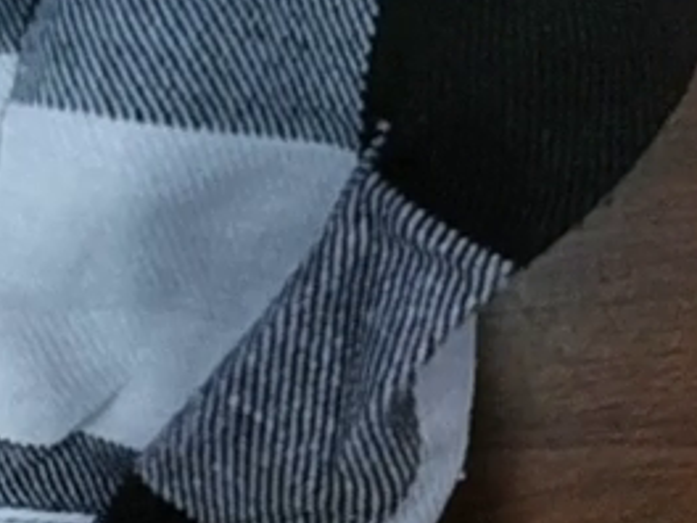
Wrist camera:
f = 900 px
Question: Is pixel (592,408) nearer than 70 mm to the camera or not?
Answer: no

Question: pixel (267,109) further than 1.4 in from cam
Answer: yes

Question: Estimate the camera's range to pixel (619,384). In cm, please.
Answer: 10.2

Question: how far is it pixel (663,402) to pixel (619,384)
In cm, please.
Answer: 0.6

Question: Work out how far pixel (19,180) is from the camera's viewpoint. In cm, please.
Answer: 8.7

